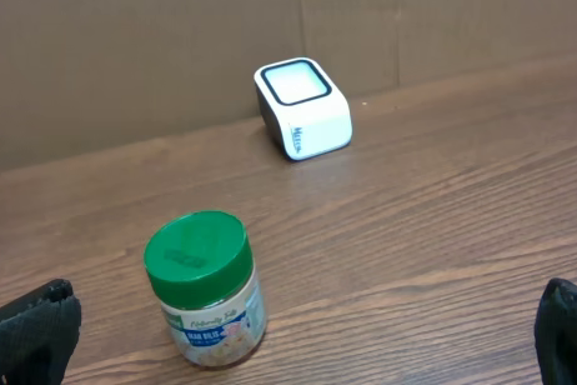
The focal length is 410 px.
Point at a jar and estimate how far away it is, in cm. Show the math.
Location: (199, 255)
Edge pixels: (162, 304), (256, 275)
Apparent size = sqrt((256 - 162)^2 + (304 - 275)^2) = 98 px
True size ≈ 5.9 cm
Depth = focal length * true size / apparent size = 410 * 5.9 / 98 = 24.7 cm
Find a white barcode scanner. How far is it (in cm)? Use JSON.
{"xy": [304, 109], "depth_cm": 47.5}
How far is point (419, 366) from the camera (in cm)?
25.2
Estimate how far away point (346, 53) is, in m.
0.620
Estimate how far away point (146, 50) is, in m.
0.570
